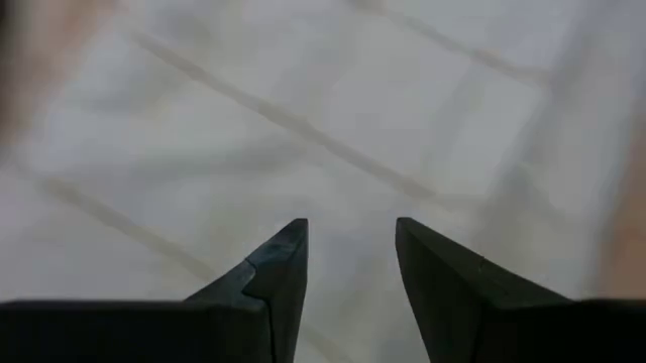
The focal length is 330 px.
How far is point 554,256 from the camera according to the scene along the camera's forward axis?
6.20 inches

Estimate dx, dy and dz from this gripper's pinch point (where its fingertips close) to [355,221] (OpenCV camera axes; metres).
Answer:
(0.006, 0.002, 0.050)

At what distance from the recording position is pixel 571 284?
6.10 inches

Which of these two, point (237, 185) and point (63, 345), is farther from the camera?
point (237, 185)

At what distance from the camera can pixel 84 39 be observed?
176 millimetres

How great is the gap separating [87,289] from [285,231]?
0.122 m

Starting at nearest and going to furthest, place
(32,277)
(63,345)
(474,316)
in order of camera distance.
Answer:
(63,345), (474,316), (32,277)

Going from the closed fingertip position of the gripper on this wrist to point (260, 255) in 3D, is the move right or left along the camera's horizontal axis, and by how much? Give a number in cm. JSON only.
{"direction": "left", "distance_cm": 2.5}

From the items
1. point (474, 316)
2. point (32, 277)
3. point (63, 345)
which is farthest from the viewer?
point (32, 277)

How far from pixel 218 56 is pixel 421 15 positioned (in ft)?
0.376

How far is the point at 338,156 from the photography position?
165 millimetres

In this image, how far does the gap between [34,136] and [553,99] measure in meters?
0.272

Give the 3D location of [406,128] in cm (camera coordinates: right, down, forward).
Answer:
(4.4, -2.6, 16.9)

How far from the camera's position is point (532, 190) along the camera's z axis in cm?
16.4

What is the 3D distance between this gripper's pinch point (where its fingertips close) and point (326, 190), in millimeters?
55

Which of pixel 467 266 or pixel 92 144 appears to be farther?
pixel 92 144

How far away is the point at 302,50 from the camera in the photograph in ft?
0.578

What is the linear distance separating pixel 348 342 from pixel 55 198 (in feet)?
0.516

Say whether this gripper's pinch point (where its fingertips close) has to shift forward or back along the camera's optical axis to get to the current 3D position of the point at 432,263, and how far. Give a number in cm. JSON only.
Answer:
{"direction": "back", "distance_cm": 3.0}

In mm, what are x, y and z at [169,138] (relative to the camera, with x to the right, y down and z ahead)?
(-78, -21, 165)

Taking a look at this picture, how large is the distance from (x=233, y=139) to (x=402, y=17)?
4.53 inches

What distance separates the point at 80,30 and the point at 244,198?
0.433ft

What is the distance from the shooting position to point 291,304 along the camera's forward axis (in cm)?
7.9

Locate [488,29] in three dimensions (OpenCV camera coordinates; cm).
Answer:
(9.3, -8.4, 18.1)

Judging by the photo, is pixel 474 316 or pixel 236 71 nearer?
pixel 474 316

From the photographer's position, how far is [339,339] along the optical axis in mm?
148

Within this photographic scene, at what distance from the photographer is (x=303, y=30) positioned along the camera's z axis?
0.178m
